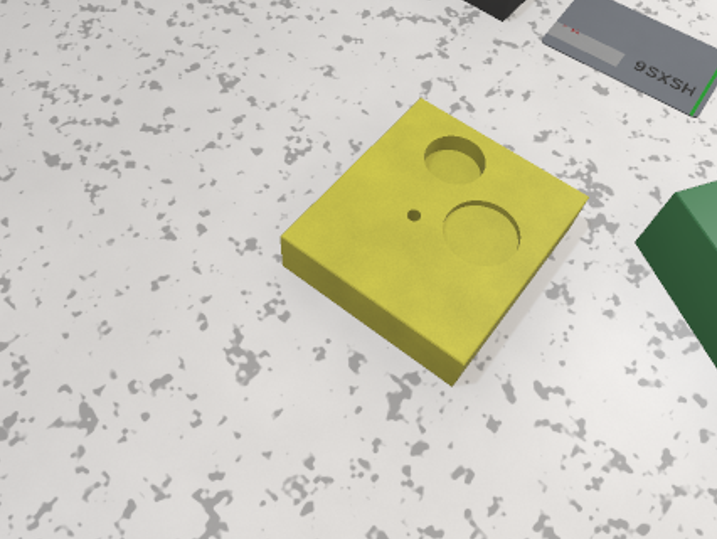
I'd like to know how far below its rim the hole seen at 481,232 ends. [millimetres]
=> 3 millimeters
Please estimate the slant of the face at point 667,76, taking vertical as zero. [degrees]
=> 90°
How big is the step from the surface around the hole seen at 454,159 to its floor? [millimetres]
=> 9 millimeters
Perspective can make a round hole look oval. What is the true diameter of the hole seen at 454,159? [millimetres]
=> 25 millimeters
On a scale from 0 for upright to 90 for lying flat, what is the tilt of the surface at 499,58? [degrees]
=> 90°
